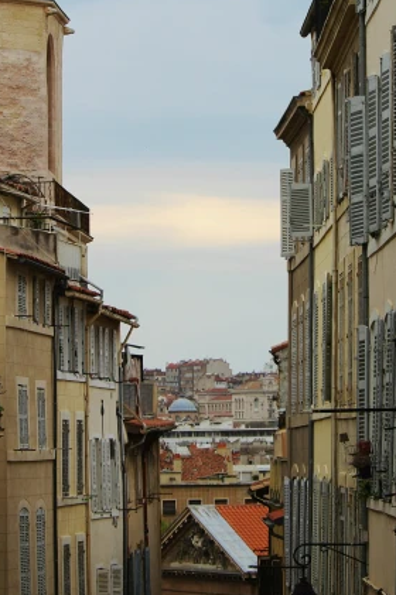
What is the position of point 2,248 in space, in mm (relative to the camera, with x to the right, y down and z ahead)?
(-3843, -971, 44836)

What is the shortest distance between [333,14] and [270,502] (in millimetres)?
27111

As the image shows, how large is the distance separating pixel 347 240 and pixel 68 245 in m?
21.4

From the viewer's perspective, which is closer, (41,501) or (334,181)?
(334,181)

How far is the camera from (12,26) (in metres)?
57.7

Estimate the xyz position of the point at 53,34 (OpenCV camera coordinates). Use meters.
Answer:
(-3.78, -6.85, 59.33)

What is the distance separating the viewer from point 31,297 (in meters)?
47.4

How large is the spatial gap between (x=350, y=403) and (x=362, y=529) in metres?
4.13

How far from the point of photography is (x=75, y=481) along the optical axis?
5229 centimetres

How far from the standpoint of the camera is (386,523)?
28.0 meters

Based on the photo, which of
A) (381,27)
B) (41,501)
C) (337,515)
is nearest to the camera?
(381,27)

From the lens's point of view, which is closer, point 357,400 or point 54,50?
point 357,400

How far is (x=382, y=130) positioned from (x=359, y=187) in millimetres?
3284

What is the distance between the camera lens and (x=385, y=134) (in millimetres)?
26993

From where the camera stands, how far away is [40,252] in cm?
5184

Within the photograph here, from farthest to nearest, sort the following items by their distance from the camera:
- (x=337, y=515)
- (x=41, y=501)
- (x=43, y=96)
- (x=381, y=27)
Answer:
(x=43, y=96) → (x=41, y=501) → (x=337, y=515) → (x=381, y=27)

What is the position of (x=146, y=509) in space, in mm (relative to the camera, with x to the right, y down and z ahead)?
(-1515, 6223, 67374)

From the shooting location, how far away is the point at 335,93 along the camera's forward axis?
3860cm

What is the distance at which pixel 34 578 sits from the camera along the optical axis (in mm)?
46630

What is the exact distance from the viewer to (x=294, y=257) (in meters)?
50.6

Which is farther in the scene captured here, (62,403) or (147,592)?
(147,592)

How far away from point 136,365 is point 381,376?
46145 millimetres

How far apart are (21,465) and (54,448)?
3.65 metres
